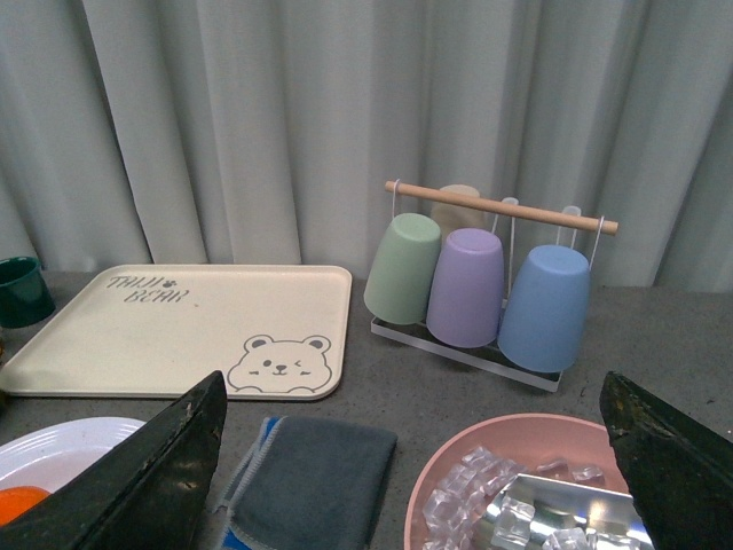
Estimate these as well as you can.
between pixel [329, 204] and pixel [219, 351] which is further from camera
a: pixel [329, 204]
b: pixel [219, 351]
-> a
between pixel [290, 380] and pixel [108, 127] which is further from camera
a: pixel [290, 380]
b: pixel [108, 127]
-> b
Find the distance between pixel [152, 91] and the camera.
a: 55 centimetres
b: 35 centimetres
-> a
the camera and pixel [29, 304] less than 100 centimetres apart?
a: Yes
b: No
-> a
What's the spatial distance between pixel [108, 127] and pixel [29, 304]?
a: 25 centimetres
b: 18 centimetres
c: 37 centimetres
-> a
